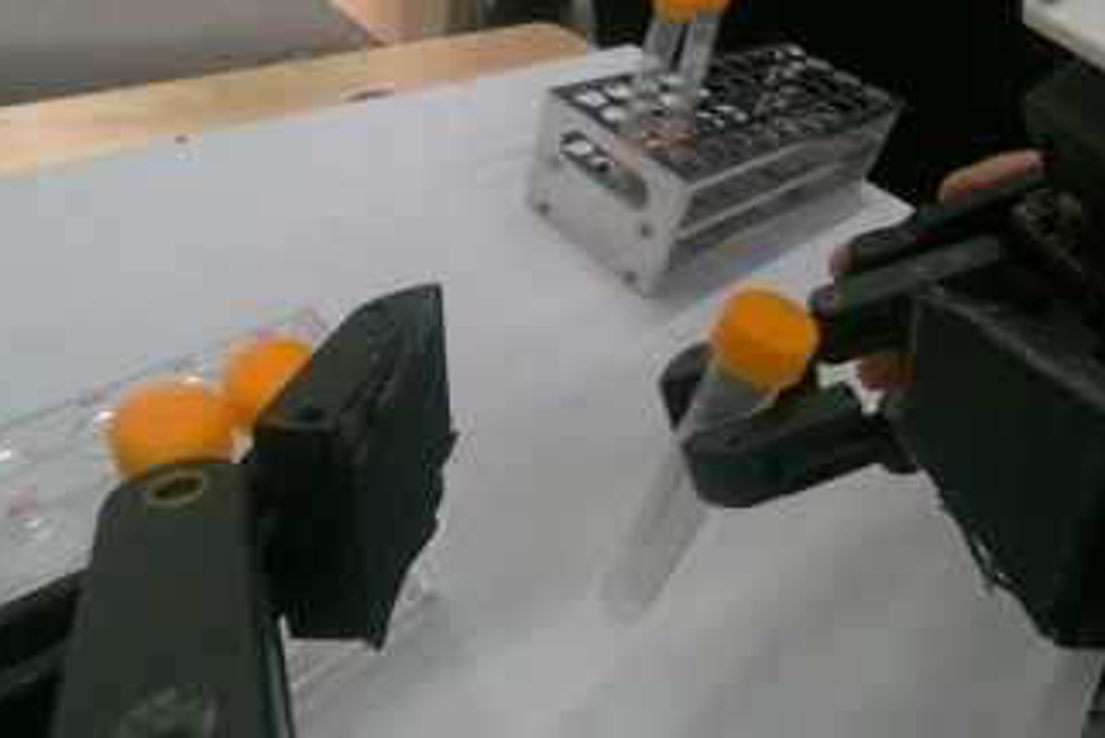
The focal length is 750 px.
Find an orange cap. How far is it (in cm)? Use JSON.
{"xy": [763, 334], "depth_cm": 15.5}
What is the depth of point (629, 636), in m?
0.26
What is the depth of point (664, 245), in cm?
37.9
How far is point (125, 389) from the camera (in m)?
0.20
